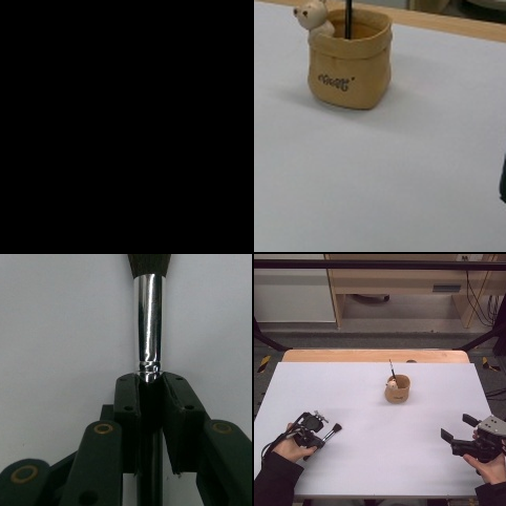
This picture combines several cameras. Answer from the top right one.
Operator: Camera-to-pot at pixel <349, 62> range in m? Roughly is fine. Return JSON.
Robot: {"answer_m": 0.30}
Operator: Camera-to-surface at <487, 243> range in m? Roughly is fine. Return JSON.
Robot: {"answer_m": 0.23}
Operator: Camera-to-surface at <361, 122> range in m? Roughly is fine. Return JSON.
Robot: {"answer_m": 0.32}
Operator: Camera-to-surface at <446, 177> range in m? Roughly is fine. Return JSON.
Robot: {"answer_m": 0.27}
Operator: Camera-to-surface at <346, 112> range in m? Roughly is fine. Return JSON.
Robot: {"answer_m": 0.33}
Operator: Camera-to-surface at <459, 163> range in m? Roughly is fine. Return JSON.
Robot: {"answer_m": 0.28}
